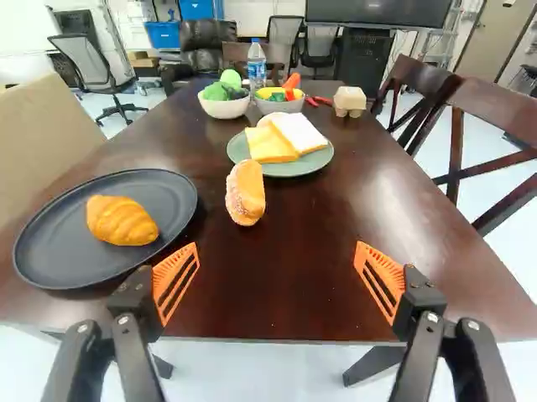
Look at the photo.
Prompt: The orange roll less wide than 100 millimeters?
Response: yes

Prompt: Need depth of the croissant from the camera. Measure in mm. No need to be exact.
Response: 251 millimeters

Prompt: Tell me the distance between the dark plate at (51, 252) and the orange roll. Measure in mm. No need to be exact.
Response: 286 millimeters

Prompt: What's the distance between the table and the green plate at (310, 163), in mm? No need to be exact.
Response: 283 millimeters

